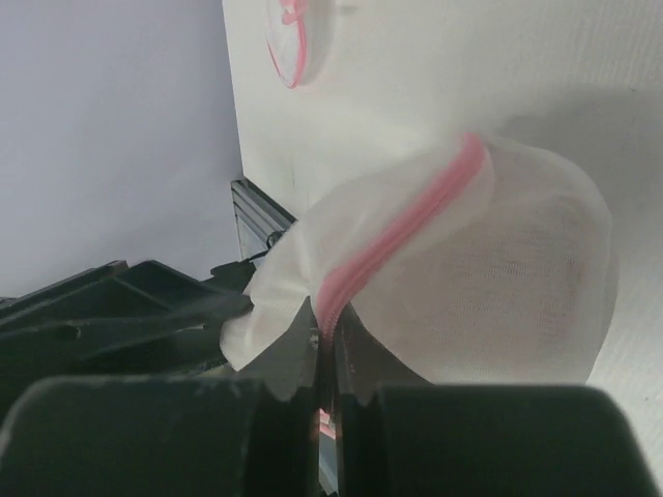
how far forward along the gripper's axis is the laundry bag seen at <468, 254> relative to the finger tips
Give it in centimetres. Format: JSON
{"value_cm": 3.1}
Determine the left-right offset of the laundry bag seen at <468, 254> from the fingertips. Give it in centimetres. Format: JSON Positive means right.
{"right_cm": 6.1}
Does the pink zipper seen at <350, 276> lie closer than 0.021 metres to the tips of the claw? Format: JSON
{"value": false}
